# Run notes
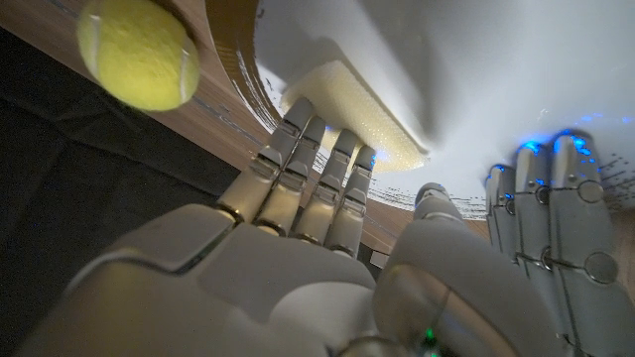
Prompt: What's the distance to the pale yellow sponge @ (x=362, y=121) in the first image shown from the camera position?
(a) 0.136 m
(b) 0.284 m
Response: (a)

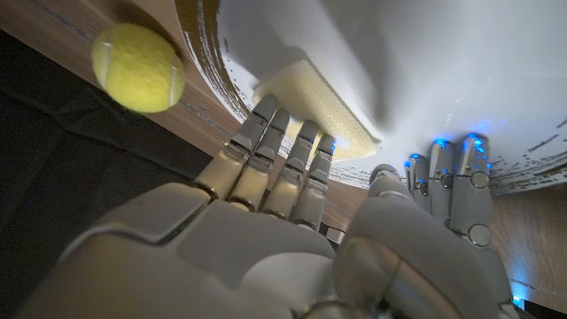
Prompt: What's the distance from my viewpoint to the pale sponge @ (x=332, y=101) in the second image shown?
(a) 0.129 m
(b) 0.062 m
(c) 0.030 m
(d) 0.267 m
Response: (a)

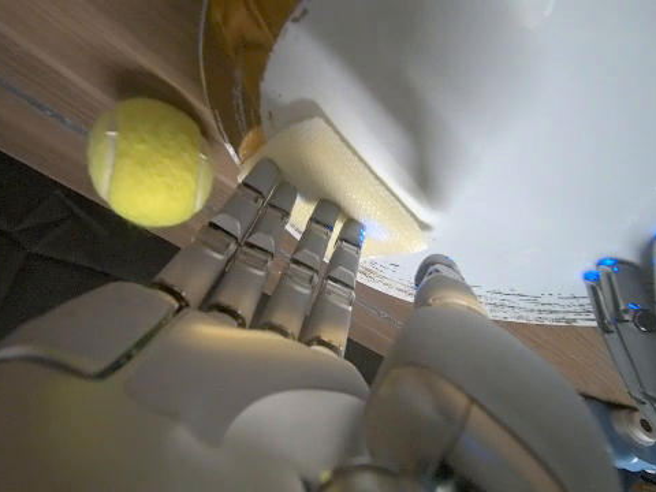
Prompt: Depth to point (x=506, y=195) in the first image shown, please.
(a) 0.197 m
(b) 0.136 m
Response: (b)

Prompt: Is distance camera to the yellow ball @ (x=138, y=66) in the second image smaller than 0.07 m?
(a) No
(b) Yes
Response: (a)

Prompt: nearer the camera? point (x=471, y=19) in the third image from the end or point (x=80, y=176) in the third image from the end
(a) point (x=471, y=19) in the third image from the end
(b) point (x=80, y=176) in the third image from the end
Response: (a)

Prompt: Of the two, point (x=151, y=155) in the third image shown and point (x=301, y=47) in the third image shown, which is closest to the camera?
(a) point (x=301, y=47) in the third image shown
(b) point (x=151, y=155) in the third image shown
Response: (a)

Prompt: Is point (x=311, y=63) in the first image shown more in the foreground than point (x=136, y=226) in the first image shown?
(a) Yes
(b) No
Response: (a)

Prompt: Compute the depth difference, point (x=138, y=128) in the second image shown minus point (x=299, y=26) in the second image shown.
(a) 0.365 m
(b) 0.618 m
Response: (a)

